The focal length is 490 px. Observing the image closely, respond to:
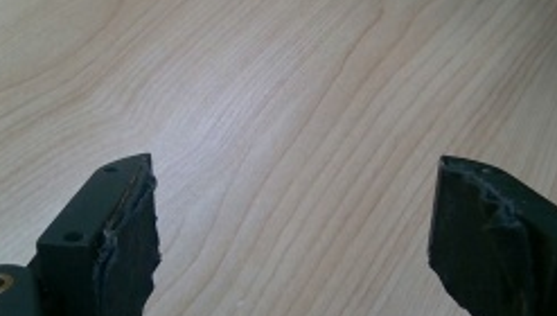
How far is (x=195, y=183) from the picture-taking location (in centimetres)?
18.8

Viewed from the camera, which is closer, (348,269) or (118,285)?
(118,285)

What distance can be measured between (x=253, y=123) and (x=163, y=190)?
4.9cm

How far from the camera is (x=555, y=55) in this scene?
28.4 centimetres

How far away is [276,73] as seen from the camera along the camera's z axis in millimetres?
223

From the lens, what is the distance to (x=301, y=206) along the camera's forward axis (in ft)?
0.644

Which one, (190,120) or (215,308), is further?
(190,120)

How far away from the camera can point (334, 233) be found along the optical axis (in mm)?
195

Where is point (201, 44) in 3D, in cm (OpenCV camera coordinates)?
(-3.4, -5.0, 21.9)

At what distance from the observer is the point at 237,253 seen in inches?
7.08

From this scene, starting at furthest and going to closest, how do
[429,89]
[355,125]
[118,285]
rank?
1. [429,89]
2. [355,125]
3. [118,285]

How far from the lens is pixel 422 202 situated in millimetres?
214

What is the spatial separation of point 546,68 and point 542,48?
1.4 centimetres

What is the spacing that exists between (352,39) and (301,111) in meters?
0.054

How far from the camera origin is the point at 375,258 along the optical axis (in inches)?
7.69

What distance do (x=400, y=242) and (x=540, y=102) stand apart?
12.2 cm

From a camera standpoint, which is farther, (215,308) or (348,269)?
(348,269)

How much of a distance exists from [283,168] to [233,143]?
23 millimetres

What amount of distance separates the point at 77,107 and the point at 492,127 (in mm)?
191

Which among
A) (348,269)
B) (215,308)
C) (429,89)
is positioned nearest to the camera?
(215,308)

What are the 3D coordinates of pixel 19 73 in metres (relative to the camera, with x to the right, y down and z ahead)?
(-0.102, -0.033, 0.188)

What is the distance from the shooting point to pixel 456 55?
261mm

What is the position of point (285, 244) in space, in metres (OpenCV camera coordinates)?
(0.002, 0.033, 0.187)
